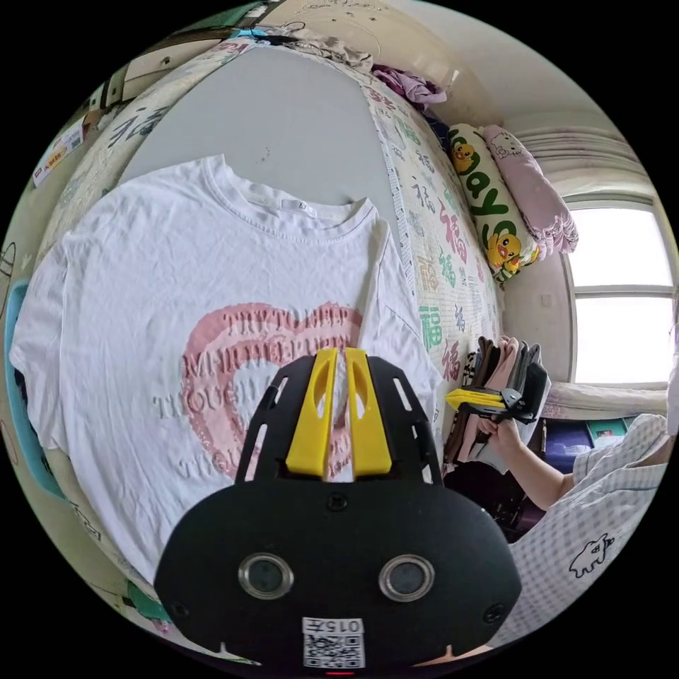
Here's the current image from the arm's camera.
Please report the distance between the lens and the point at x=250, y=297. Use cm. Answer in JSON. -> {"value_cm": 19.8}
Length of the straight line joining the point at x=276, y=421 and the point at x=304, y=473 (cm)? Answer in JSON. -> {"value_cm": 2.5}
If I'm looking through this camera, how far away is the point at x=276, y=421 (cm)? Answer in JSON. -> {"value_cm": 7.5}
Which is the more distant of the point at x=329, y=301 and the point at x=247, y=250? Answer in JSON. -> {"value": "point at x=329, y=301"}
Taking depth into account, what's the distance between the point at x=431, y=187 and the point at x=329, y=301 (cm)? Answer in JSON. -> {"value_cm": 67.8}
